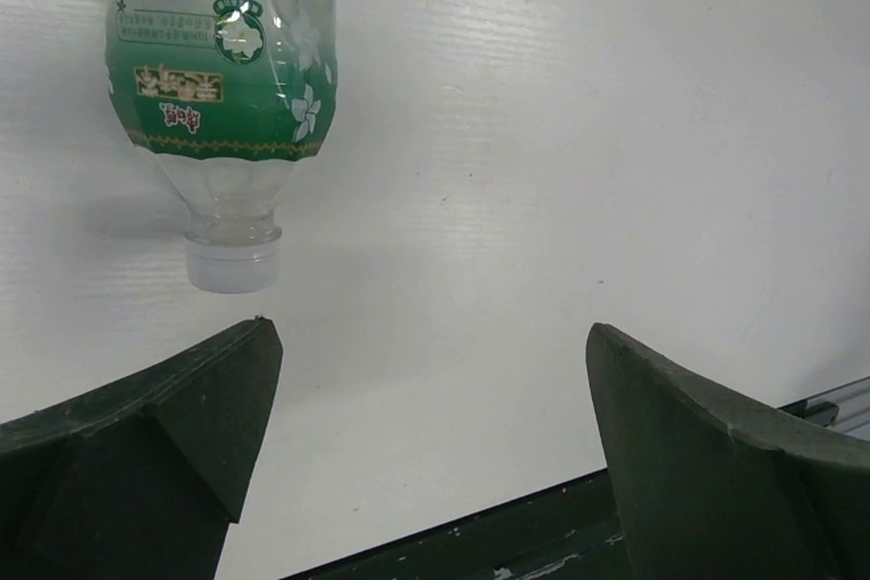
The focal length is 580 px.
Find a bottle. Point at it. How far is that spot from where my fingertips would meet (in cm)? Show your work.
Where the fingertips would meet: at (430, 332), depth ≈ 14.9 cm
Bottle: at (220, 27), depth ≈ 14.4 cm
Forward = object depth - fingertip depth = 14.4 - 14.9 = -0.5 cm
Right of the fingertips ≈ -5.3 cm
Down from the fingertips ≈ -7.7 cm
Total distance = √(forward² + right² + down²) = √((-0.5)² + (-5.3)² + (-7.7)²) = 9.4 cm
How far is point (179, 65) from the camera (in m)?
0.145
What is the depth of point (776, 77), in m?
0.368
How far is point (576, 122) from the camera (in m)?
0.294
